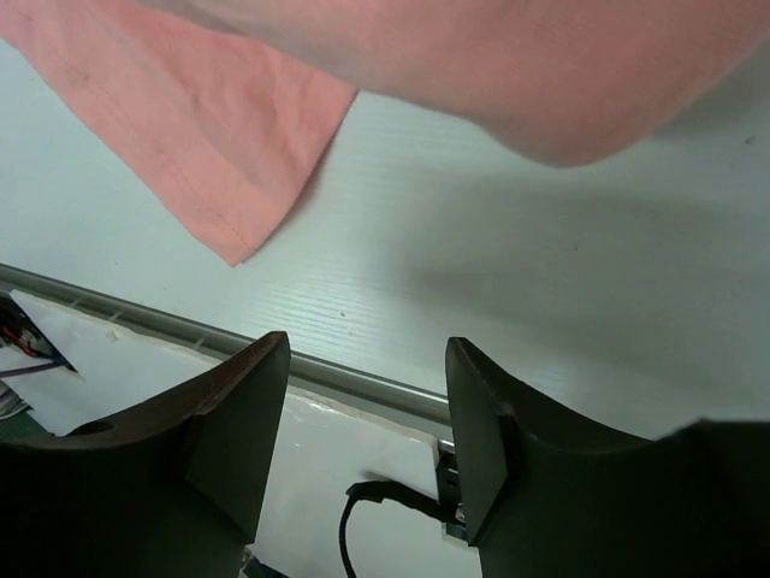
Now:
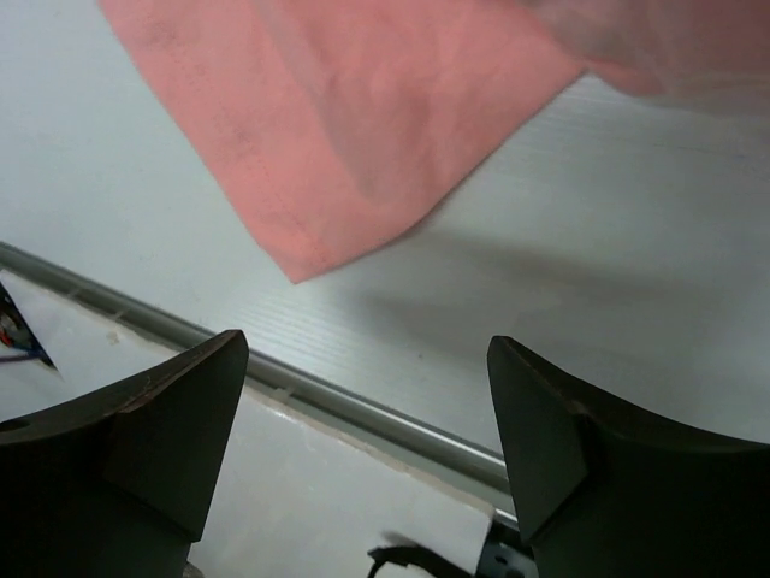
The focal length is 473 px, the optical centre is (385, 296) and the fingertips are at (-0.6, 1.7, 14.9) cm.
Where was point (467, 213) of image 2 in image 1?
[334, 185]
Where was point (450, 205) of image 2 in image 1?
[320, 180]
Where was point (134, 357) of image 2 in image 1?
[131, 350]
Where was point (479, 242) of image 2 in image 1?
[350, 208]
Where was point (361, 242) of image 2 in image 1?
[265, 224]
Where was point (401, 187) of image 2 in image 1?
[273, 174]
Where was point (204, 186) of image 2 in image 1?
[144, 195]
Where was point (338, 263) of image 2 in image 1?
[256, 243]
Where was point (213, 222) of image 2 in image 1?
[159, 223]
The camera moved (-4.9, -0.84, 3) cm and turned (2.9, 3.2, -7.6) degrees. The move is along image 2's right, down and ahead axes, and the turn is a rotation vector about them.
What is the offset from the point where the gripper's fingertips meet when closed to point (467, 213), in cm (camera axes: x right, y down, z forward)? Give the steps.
Same point in image 1: (334, 185)
Lens distortion: small
Corrected for the turn = (334, 185) rotated by (-2.9, -3.2, 7.6) degrees = (321, 202)
Disparity in x = 321 - 467 = -146 px
Pixels from centre = 321 - 385 = -64 px
Depth = (focal length * move right - pixels from centre * move ahead) / disparity = (473 * (-4.9) - (-64) * 3) / (-146) = (-2317.7 - (-192)) / (-146) = -2125.7 / (-146) = 14.6 cm
Right of the camera = (x - centre x) * depth / focal length = (467 - 385) * 14.6 / 473 = 2.5 cm
Down from the camera = (y - centre y) * depth / focal length = (213 - 296) * 14.6 / 473 = -2.6 cm
From the fingertips = (right, down, depth) - fingertips = (2.5, -2.6, 14.6) - (-0.6, 1.7, 14.9) = (3.1, -4.3, -0.3) cm
Between the fingers? no
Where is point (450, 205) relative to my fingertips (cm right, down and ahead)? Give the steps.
Same point in image 1: (320, 180)
Lens distortion: small
Corrected for the turn = (320, 180) rotated by (-2.9, -3.2, 7.6) degrees = (308, 195)
Disparity in x = 308 - 450 = -142 px
Pixels from centre = 308 - 385 = -77 px
Depth = (focal length * move right - pixels from centre * move ahead) / disparity = (473 * (-4.9) - (-77) * 3) / (-142) = (-2317.7 - (-231)) / (-142) = -2086.7 / (-142) = 14.7 cm
Right of the camera = (x - centre x) * depth / focal length = (450 - 385) * 14.7 / 473 = 2.0 cm
Down from the camera = (y - centre y) * depth / focal length = (205 - 296) * 14.7 / 473 = -2.8 cm
From the fingertips = (right, down, depth) - fingertips = (2.0, -2.8, 14.7) - (-0.6, 1.7, 14.9) = (2.6, -4.5, -0.2) cm
Between the fingers? no
